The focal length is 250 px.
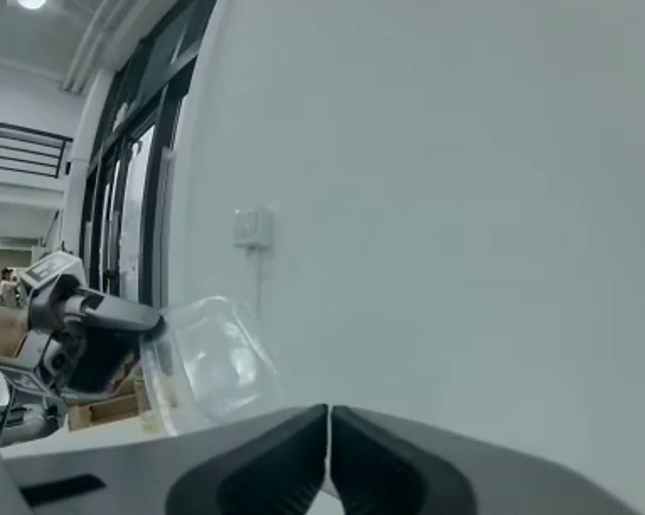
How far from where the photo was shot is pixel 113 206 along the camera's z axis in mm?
1829

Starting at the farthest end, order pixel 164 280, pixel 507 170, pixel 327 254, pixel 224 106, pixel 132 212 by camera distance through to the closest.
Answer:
pixel 132 212 → pixel 164 280 → pixel 224 106 → pixel 327 254 → pixel 507 170

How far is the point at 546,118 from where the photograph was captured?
298mm

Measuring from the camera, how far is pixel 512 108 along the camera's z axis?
0.327 m

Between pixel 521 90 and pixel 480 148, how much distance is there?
0.137 m

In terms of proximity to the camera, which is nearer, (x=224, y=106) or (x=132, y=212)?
(x=224, y=106)

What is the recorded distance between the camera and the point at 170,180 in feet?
4.796

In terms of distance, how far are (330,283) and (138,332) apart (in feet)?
1.067

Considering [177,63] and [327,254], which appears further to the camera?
[177,63]

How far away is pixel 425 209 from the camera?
39.6cm

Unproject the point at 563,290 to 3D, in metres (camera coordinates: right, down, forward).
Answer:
(0.346, 0.041, 0.278)

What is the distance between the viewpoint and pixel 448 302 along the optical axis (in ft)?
1.199

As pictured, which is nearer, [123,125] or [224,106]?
[224,106]

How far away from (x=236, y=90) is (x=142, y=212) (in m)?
1.172

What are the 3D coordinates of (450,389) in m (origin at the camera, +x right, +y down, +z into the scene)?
(0.205, 0.210, 0.347)

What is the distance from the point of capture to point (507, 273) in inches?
12.76

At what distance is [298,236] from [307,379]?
296 mm

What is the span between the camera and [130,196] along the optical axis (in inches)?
69.60

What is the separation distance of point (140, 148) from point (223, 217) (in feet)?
6.164

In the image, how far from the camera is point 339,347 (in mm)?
455

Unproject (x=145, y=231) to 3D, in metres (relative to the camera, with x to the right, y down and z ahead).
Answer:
(-1.105, -0.178, 1.423)

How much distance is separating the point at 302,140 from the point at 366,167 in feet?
0.574

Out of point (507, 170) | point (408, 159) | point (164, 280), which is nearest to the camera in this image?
point (507, 170)
